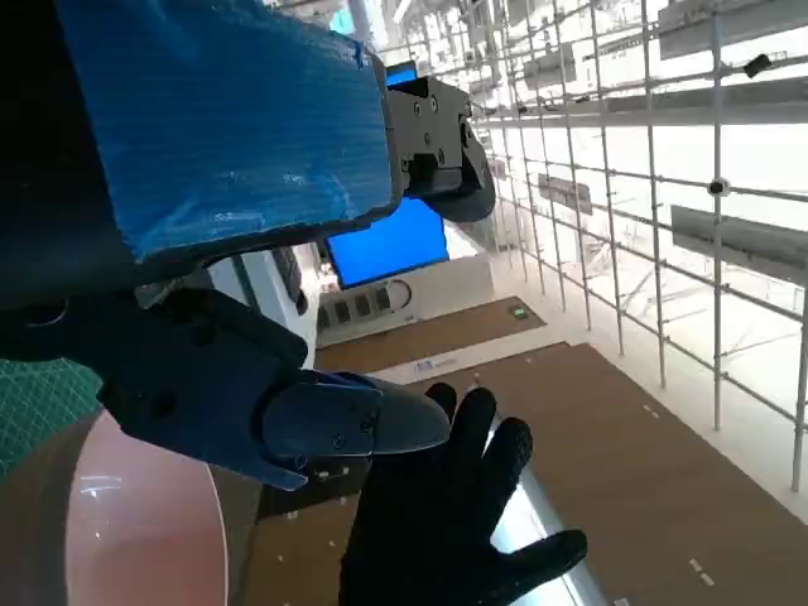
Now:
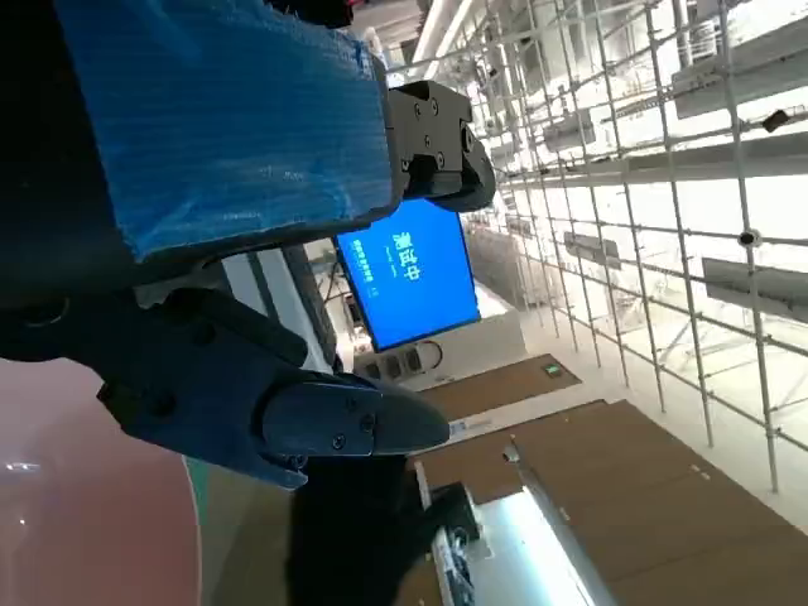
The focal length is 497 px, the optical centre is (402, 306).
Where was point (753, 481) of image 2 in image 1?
[698, 420]
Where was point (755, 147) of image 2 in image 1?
[734, 92]
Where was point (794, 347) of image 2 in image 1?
[749, 297]
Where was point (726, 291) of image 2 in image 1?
[691, 239]
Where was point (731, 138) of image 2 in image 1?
[712, 82]
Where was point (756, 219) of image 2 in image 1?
[727, 168]
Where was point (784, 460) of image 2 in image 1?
[728, 401]
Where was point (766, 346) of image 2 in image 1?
[724, 294]
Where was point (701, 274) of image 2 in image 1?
[669, 222]
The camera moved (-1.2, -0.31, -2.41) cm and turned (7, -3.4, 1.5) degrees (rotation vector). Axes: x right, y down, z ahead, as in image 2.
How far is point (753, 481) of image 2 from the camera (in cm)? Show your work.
Same point in image 1: (698, 420)
Lens distortion: small
With the camera's turn undone = (698, 420) rotated by (-7, 3.4, -1.5) degrees = (755, 483)
Disparity in x = 755 - 753 = 2 px, too small to triangulate
Estimated depth ≈ 259.2 cm
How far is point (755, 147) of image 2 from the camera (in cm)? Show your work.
Same point in image 1: (734, 92)
Lens distortion: small
With the camera's turn undone = (734, 92) rotated by (-7, 3.4, -1.5) degrees = (757, 145)
Disparity in x = 757 - 755 = 2 px, too small to triangulate
Estimated depth ≈ 238.4 cm
